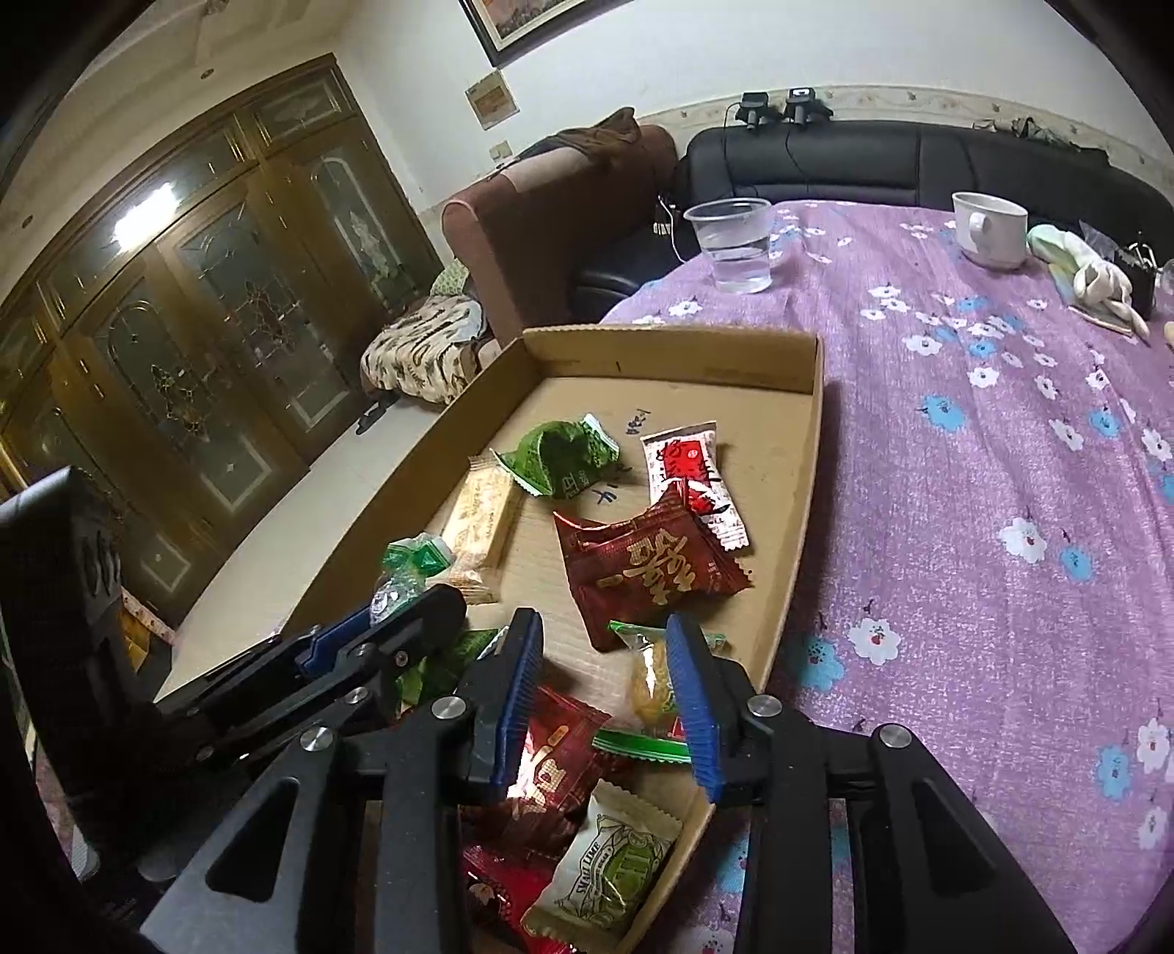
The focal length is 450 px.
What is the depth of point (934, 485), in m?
0.165
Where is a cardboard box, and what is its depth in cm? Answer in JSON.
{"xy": [642, 379], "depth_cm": 28.6}
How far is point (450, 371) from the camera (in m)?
1.686
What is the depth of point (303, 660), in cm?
13.0
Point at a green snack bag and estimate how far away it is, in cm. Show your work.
Position in the image: (560, 459)
Endpoints: (518, 483), (605, 433)
Apparent span = sqrt((605 - 518)^2 + (483 - 433)^2) = 100 px
Real span ≈ 4.9 cm
Distance = focal length * real span / apparent span = 450 * 4.9 / 100 = 22.1 cm
